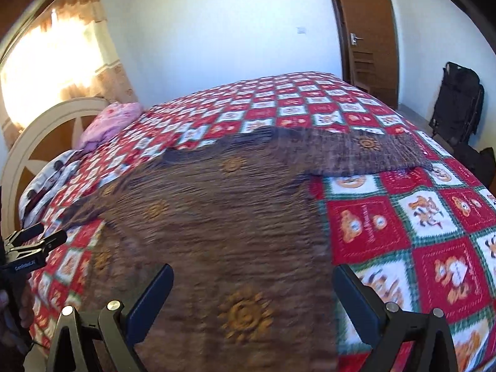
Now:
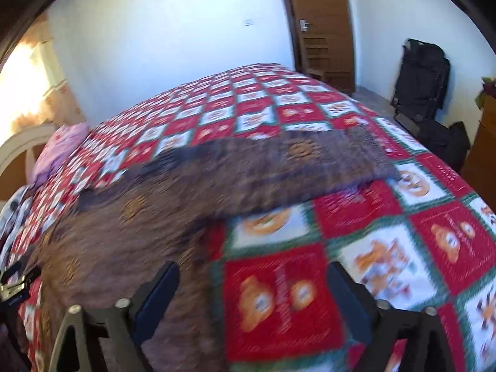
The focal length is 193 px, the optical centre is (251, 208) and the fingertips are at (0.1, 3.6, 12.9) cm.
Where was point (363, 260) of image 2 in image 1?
[413, 205]
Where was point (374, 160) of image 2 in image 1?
[415, 155]
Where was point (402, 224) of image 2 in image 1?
[433, 191]
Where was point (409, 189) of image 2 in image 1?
[438, 176]
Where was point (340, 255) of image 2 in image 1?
[399, 203]
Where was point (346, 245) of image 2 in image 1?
[402, 198]
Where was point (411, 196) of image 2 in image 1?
[439, 180]
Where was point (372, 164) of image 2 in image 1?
[415, 157]
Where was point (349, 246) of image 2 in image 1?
[404, 198]
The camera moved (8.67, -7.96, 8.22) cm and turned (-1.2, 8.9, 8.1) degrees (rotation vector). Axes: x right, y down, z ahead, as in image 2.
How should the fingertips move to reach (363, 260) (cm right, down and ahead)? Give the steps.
Same point in image 1: (413, 205)
Lens distortion: too large to triangulate
Depth by eye ≈ 13.8 cm
Right of the camera ≈ 9.3 cm
Down from the camera ≈ 4.4 cm
Offset = (right, down, depth) − fingertips = (9.3, 4.4, 13.8) − (0.1, 3.6, 12.9) = (9.2, 0.8, 0.9) cm
Between the fingers? no
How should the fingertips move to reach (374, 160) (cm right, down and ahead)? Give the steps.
Same point in image 1: (415, 155)
Lens distortion: too large to triangulate
Depth by eye ≈ 21.2 cm
Right of the camera ≈ 16.2 cm
Down from the camera ≈ -6.3 cm
Offset = (right, down, depth) − fingertips = (16.2, -6.3, 21.2) − (0.1, 3.6, 12.9) = (16.1, -9.9, 8.3) cm
Between the fingers? no
